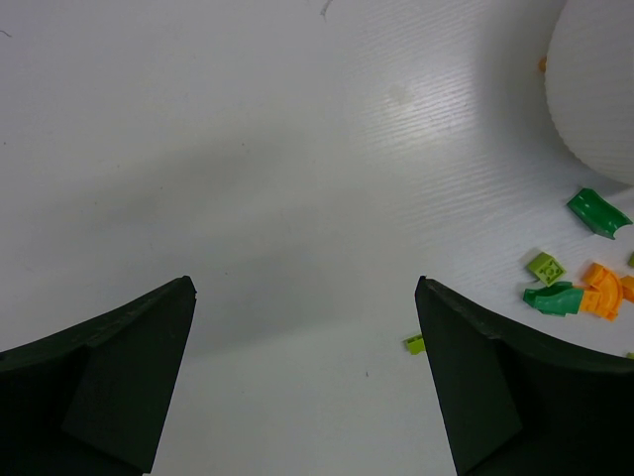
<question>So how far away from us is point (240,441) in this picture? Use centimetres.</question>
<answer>Roughly 31.9 cm from the viewpoint.</answer>
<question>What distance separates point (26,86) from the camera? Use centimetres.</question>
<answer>Estimated at 25.8 cm.</answer>
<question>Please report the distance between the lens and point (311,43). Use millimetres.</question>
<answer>Its depth is about 246 mm.</answer>
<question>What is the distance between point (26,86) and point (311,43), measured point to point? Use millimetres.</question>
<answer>Best guess: 193 mm.</answer>
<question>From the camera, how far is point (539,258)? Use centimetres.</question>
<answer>It's about 27.2 cm away.</answer>
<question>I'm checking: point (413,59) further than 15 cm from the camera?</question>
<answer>Yes.</answer>
